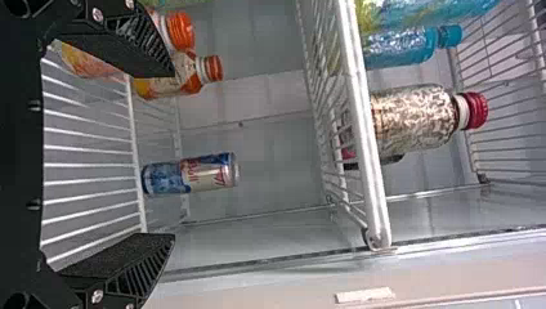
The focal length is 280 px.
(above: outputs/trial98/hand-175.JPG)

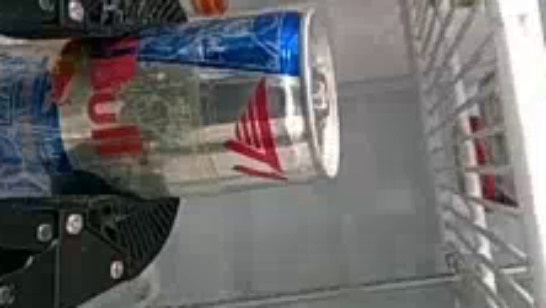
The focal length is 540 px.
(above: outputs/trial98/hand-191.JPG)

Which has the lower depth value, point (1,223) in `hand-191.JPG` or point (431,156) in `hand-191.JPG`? point (1,223) in `hand-191.JPG`
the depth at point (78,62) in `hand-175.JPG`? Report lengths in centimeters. 28.3
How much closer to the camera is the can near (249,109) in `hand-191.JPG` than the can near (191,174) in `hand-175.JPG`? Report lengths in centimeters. 25.1
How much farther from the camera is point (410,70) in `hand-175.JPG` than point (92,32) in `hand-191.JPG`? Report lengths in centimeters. 38.7
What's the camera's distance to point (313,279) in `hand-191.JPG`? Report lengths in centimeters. 50.1
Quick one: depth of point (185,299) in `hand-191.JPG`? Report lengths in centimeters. 52.5
